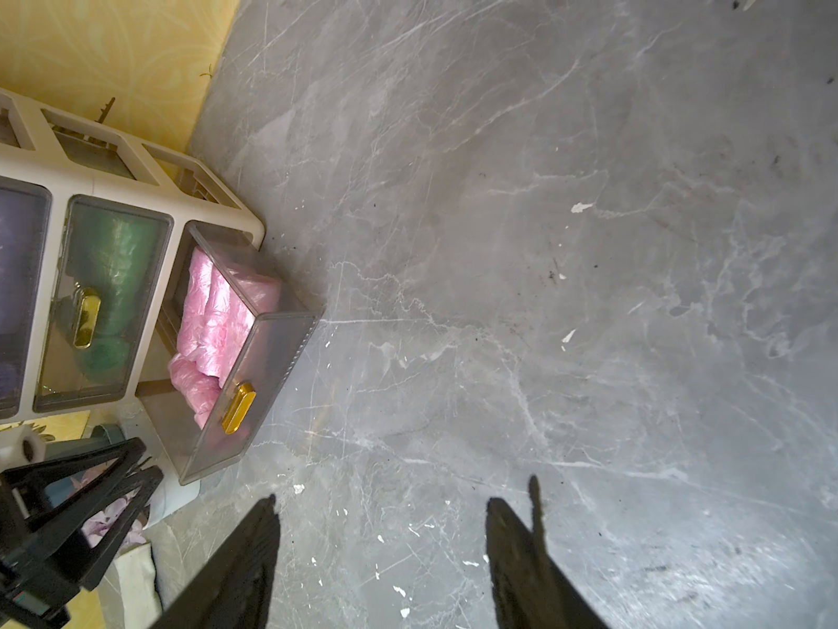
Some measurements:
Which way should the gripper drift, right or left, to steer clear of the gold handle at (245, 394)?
right
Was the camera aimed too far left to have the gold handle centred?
no
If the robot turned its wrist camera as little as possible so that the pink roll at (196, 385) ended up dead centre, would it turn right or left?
left
